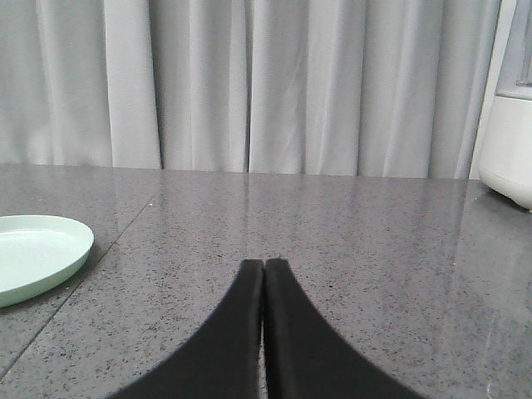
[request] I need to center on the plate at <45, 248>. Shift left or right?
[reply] Left.
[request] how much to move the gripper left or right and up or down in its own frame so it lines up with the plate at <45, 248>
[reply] Left by 235 millimeters, down by 157 millimeters.
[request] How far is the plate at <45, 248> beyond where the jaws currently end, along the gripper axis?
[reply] 294 millimeters.
